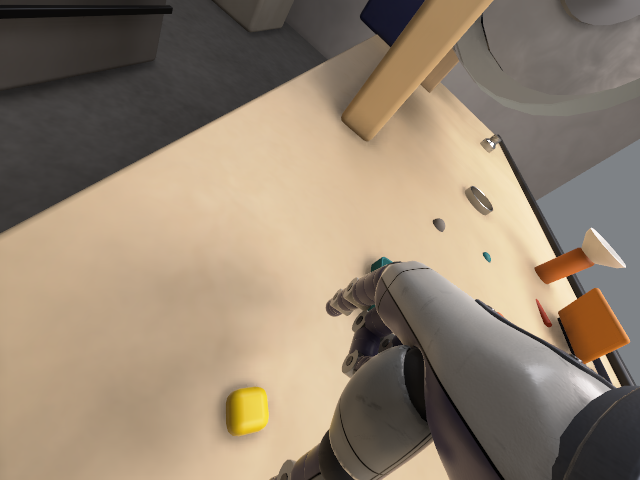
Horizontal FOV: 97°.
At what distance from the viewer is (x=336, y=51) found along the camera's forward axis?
3.565 meters

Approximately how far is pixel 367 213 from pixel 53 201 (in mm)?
1146

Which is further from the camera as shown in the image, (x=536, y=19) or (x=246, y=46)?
(x=246, y=46)

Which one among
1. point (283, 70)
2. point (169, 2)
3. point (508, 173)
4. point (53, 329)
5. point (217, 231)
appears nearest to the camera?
point (53, 329)

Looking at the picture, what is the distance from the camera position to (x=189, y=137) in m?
0.315

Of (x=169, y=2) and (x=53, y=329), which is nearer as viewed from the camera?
(x=53, y=329)

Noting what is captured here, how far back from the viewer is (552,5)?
529 mm

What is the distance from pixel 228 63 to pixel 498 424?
2645 mm

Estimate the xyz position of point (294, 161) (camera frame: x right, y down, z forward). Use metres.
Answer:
(-0.036, -0.112, 0.405)

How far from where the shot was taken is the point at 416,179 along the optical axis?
2.097 feet

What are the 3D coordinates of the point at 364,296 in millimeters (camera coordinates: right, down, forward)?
(25, 32, 162)

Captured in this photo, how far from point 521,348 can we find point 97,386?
0.211 metres

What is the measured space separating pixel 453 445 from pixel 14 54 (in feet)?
5.441

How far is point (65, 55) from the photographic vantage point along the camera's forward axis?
3.925 ft

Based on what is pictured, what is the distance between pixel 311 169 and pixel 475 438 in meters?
0.388

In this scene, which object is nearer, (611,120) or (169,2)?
(169,2)

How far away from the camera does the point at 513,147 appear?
365.2 centimetres

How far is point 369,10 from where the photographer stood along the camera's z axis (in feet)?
4.573

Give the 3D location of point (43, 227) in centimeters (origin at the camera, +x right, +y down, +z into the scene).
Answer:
(-18.7, -0.8, 19.3)

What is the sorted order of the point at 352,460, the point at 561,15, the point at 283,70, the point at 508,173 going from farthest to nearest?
the point at 283,70 → the point at 508,173 → the point at 561,15 → the point at 352,460

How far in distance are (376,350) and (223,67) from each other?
248.0cm

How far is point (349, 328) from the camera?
295mm

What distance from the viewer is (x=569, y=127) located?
3359 millimetres
